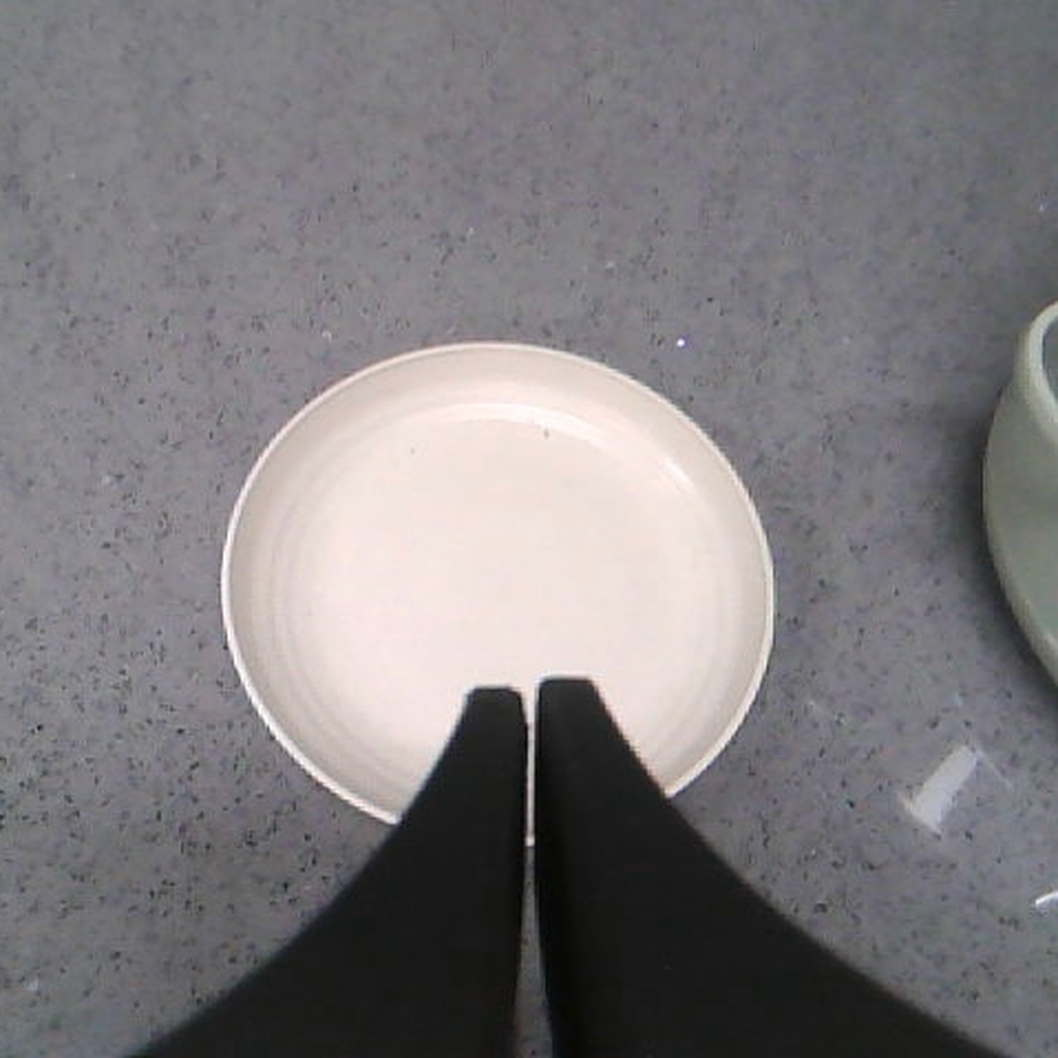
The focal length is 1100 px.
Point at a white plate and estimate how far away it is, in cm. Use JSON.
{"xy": [487, 515], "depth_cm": 42.0}
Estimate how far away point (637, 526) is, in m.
0.422
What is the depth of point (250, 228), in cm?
49.1
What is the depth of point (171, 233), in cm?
48.5
